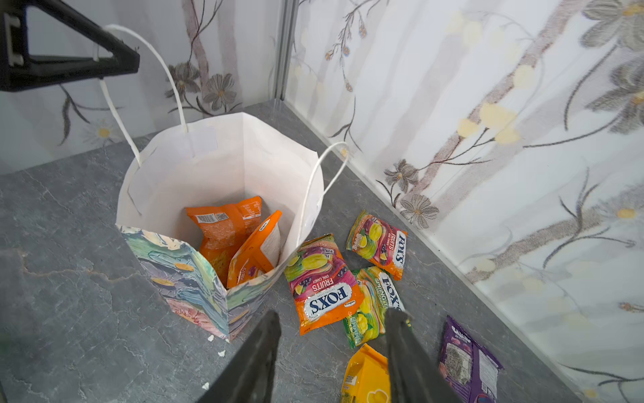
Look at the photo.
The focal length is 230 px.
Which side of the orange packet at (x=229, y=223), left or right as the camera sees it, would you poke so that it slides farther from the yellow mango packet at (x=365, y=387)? right
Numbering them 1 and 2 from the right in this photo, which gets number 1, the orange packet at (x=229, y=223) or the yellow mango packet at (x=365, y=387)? the yellow mango packet
